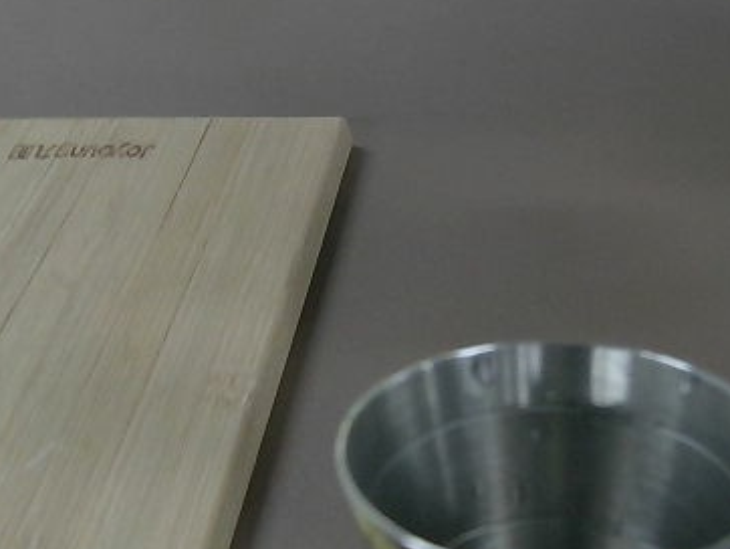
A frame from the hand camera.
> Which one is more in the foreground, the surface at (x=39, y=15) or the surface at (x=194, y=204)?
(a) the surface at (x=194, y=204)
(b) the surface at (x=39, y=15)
(a) the surface at (x=194, y=204)
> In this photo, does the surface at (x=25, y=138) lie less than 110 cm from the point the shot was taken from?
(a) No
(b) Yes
(b) Yes
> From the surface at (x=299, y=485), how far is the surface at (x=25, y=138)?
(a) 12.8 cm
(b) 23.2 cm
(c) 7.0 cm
(b) 23.2 cm
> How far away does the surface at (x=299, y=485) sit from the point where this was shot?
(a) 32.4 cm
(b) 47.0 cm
(a) 32.4 cm
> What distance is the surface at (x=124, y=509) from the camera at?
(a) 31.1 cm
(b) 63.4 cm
(a) 31.1 cm
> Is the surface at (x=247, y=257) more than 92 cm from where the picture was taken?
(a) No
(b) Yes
(a) No
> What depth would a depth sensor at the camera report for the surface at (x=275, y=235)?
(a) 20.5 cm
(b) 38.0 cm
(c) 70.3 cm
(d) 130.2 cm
(b) 38.0 cm
